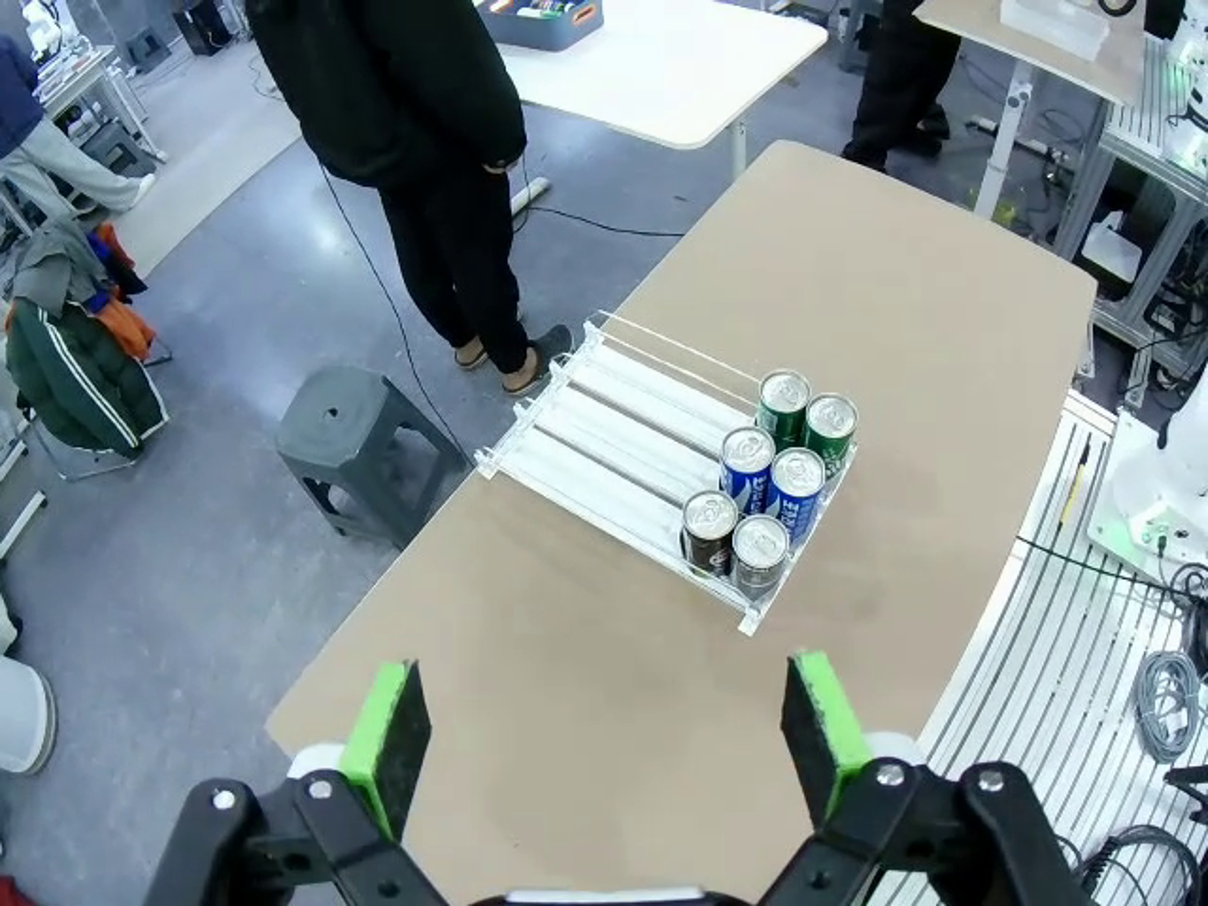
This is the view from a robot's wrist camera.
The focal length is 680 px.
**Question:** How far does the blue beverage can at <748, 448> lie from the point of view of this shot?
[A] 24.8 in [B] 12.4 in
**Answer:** [A]

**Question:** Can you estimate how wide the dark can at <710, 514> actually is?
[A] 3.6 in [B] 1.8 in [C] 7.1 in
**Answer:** [B]

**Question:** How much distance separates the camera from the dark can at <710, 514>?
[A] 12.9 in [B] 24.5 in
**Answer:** [B]

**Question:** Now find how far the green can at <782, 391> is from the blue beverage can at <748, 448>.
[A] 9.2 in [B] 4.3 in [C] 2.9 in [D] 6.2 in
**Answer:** [C]

